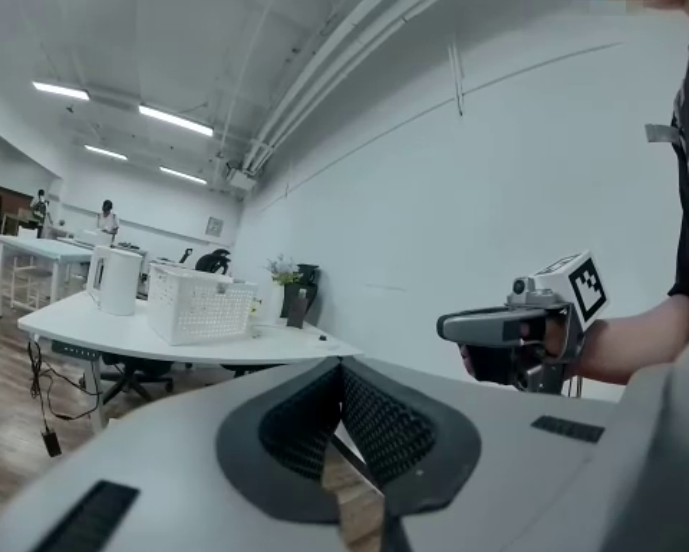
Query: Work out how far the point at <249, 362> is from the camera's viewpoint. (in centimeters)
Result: That's 62.5 cm.
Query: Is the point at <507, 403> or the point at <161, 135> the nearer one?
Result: The point at <507, 403> sits closer.
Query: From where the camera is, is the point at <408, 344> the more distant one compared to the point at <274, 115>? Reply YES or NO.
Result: NO.
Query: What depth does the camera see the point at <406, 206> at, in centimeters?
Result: About 117.6 cm.
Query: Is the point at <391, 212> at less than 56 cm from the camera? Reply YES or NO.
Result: NO.
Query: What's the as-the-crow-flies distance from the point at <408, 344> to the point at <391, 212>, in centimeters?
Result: ~76.3 cm
